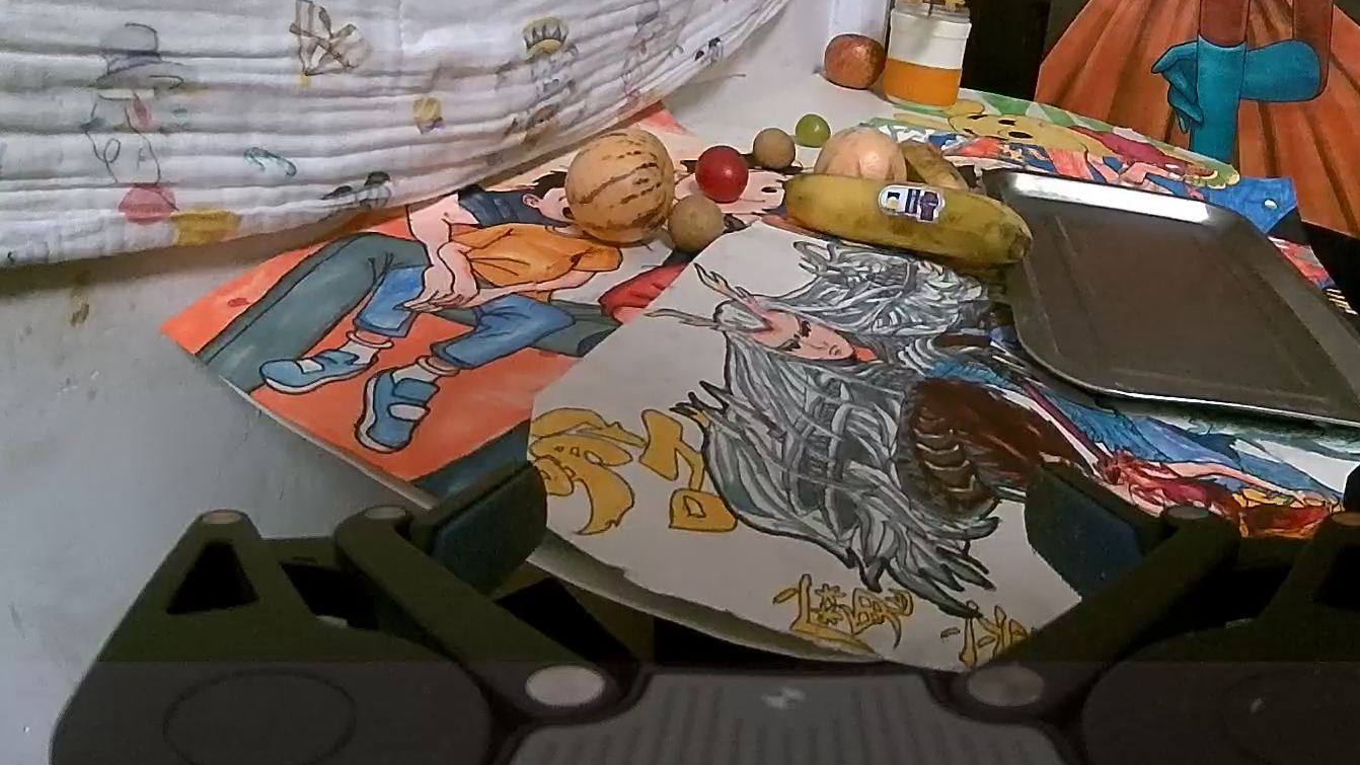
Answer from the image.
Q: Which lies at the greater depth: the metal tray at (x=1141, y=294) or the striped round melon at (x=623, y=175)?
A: metal tray
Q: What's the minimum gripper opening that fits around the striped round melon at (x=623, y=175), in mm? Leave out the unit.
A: 50
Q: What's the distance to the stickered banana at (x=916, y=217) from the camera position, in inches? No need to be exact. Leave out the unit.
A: 14
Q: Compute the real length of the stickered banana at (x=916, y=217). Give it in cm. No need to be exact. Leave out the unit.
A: 13
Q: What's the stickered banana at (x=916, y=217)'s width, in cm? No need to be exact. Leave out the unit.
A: 3
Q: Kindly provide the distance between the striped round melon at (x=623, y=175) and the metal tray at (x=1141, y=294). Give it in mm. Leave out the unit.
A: 277
